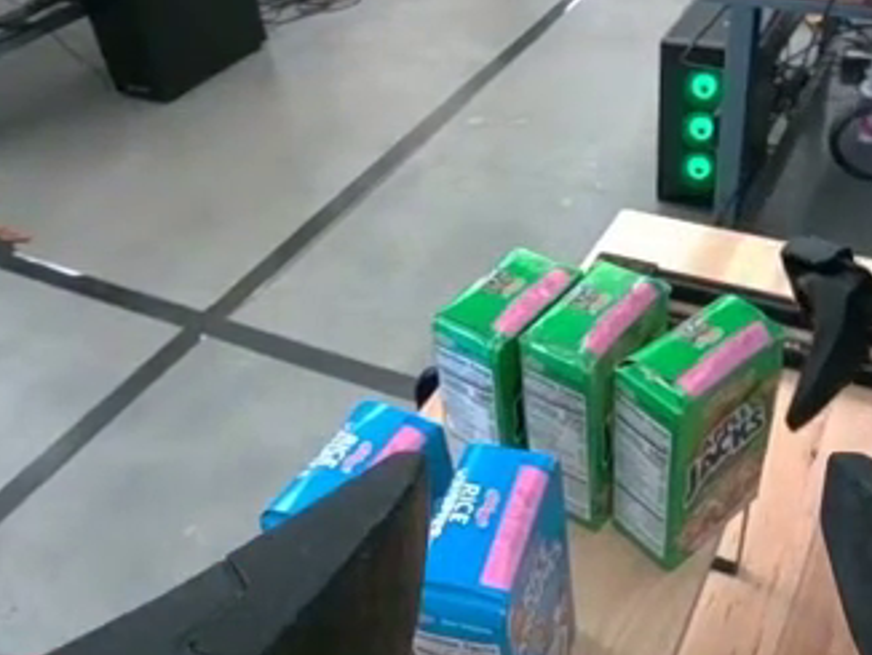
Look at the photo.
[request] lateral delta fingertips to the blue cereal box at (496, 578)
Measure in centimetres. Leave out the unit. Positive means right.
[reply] -3.3
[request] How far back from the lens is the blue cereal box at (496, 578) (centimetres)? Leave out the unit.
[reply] 30.0
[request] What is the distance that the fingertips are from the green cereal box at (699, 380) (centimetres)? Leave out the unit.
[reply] 26.7
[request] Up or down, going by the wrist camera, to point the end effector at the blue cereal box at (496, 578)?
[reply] down
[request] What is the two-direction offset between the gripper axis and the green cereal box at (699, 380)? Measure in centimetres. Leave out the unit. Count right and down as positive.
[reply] [4.9, 8.6]
